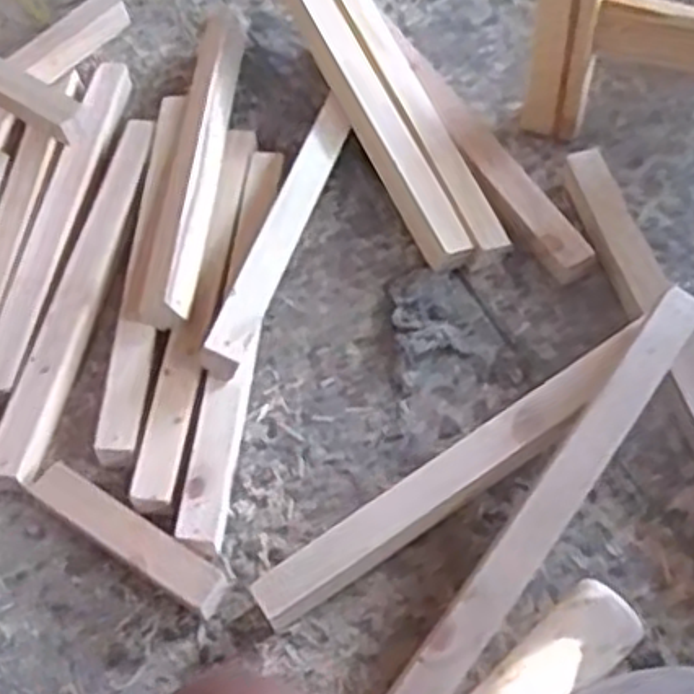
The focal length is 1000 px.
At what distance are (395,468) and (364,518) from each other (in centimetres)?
8.5

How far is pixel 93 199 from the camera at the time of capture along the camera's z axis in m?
1.037

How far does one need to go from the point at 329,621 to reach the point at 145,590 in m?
0.157

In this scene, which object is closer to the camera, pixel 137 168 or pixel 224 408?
pixel 224 408

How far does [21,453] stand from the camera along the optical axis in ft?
2.844

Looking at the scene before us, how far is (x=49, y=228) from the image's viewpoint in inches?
39.58

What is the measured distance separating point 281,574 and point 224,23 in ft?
2.191

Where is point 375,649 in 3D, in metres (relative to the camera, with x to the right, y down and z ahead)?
(0.022, 0.242, 0.794)

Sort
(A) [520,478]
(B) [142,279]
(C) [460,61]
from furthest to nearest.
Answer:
(C) [460,61] > (B) [142,279] > (A) [520,478]

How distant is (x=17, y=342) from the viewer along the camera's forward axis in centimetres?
93.2

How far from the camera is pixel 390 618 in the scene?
0.805m

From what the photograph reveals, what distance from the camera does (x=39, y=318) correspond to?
0.950 meters

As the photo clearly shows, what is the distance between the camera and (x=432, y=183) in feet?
3.393

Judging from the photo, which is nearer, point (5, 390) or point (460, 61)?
point (5, 390)

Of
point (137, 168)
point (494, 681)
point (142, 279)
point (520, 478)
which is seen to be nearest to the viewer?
point (494, 681)

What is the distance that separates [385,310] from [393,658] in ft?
1.115

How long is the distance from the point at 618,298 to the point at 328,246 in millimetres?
289

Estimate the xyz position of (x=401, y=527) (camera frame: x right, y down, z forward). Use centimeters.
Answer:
(4.4, 14.6, 80.5)

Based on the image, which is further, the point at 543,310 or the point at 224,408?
the point at 543,310

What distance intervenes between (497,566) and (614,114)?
1.872 ft

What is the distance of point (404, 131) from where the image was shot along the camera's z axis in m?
1.071

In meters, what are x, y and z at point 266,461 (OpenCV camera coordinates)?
(-0.073, 0.104, 0.892)

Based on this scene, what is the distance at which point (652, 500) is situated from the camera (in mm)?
850
